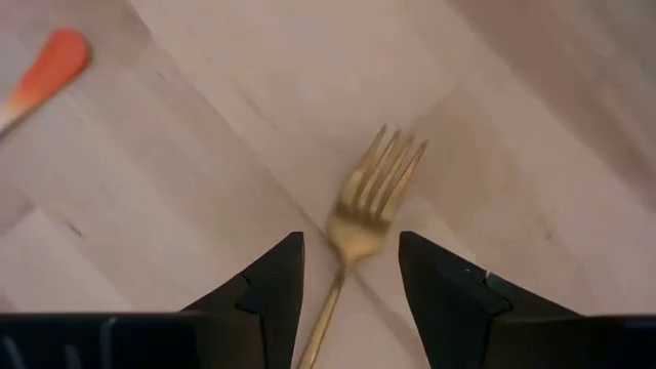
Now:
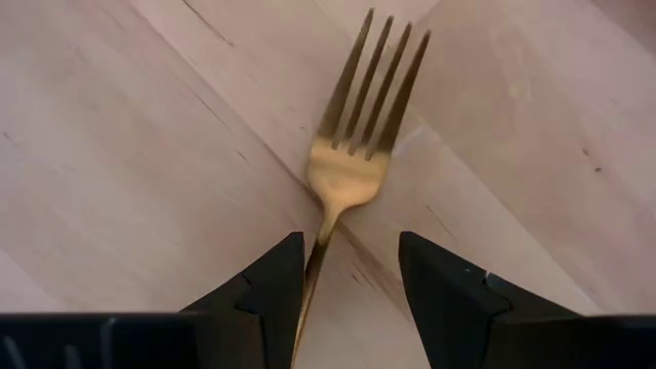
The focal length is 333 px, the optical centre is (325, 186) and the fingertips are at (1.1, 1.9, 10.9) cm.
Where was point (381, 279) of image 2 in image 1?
[386, 315]
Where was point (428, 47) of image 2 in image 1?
[427, 150]
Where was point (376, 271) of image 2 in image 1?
[380, 307]
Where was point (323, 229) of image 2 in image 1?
[338, 272]
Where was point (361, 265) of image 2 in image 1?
[369, 303]
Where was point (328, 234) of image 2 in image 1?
[342, 276]
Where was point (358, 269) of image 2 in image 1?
[366, 305]
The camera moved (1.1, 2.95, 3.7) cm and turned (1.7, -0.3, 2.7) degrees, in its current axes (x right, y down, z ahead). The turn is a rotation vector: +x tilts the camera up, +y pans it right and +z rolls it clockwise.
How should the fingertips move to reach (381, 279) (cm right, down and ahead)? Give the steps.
Match in image 1: (386, 315)
Lens distortion: small
Corrected for the turn = (386, 315) rotated by (-1.7, 0.3, -2.7) degrees = (395, 324)
Parallax in y = 324 - 279 = 45 px
Pixels from centre = 324 - 186 = 138 px
Depth = (focal length × move down - pixels from centre × move ahead) / parallax = (333 × 2.95 - 138 × 3.7) / 45 = (982.35 - 510.6) / 45 = 471.75 / 45 = 10.5 cm
Right of the camera = (x - centre x) × depth / focal length = (381 - 325) × 10.5 / 333 = 1.8 cm
Down from the camera = (y - centre y) × depth / focal length = (279 - 186) × 10.5 / 333 = 2.9 cm
From the fingertips = (right, down, depth) - fingertips = (1.8, 2.9, 10.5) - (1.1, 1.9, 10.9) = (0.7, 1.0, -0.4) cm
If I closed now, would that point be between the fingertips? yes
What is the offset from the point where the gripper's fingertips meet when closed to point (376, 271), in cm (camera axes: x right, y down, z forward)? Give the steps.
Match in image 1: (380, 307)
Lens distortion: small
Corrected for the turn = (380, 307) rotated by (-1.7, 0.3, -2.7) degrees = (388, 316)
Parallax in y = 316 - 271 = 45 px
Pixels from centre = 316 - 186 = 130 px
Depth = (focal length × move down - pixels from centre × move ahead) / parallax = (333 × 2.95 - 130 × 3.7) / 45 = (982.35 - 481) / 45 = 501.35 / 45 = 11.1 cm
Right of the camera = (x - centre x) × depth / focal length = (376 - 325) × 11.1 / 333 = 1.7 cm
Down from the camera = (y - centre y) × depth / focal length = (271 - 186) × 11.1 / 333 = 2.8 cm
From the fingertips = (right, down, depth) - fingertips = (1.7, 2.8, 11.1) - (1.1, 1.9, 10.9) = (0.6, 0.9, 0.2) cm
If I closed now, would that point be between the fingertips? yes
